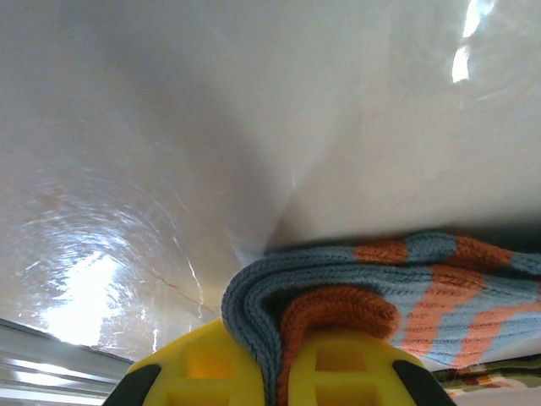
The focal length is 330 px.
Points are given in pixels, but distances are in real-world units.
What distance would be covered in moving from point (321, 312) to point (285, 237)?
20 millimetres

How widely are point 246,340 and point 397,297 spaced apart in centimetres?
3.4

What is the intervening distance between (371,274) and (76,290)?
0.222 feet

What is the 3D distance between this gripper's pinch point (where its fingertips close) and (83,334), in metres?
0.065

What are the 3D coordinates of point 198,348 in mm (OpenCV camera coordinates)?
(-15, 31, 70)

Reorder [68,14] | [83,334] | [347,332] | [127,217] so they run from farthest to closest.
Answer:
1. [83,334]
2. [347,332]
3. [127,217]
4. [68,14]

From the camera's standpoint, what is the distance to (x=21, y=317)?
9.1cm

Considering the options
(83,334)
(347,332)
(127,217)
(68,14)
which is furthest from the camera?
(83,334)

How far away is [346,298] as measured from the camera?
7.0 cm

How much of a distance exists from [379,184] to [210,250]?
1.35 inches

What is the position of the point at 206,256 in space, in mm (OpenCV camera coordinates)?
(-13, 11, 68)

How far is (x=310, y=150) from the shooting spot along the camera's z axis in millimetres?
45

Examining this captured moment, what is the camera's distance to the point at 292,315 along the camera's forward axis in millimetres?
67

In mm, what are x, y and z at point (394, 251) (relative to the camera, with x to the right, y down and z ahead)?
(24, 10, 66)

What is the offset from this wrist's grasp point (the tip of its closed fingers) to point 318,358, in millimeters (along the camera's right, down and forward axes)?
(9, -1, -21)

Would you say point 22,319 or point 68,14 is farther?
point 22,319

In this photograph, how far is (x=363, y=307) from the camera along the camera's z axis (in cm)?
7.0

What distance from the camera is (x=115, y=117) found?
1.51 inches

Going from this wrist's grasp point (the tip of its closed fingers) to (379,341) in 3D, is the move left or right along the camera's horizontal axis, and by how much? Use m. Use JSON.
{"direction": "right", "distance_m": 0.022}

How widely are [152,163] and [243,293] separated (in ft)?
0.115

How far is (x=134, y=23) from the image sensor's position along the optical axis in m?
0.031

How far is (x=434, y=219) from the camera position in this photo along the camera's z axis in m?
0.060

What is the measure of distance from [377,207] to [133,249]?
0.150 feet

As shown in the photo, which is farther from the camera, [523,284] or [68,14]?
[523,284]

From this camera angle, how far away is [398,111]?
4.1 centimetres

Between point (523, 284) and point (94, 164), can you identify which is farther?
point (523, 284)
